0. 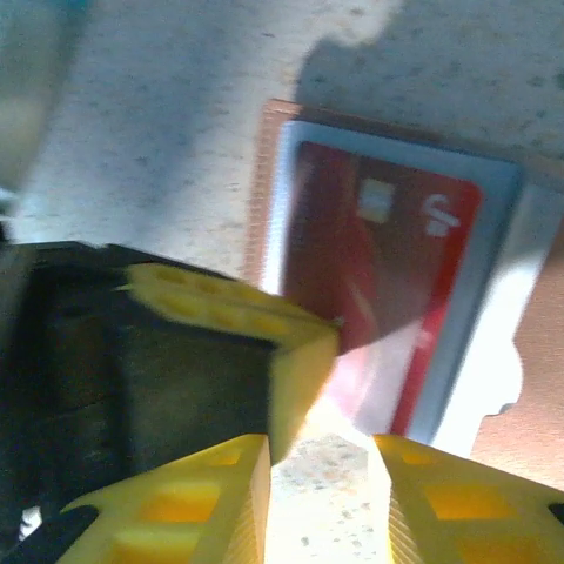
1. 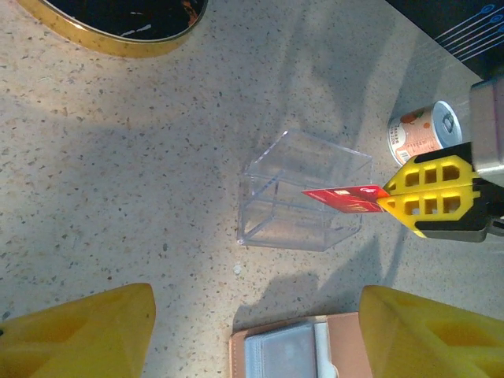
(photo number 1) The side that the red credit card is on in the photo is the right.
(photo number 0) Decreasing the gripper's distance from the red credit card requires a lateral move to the right.
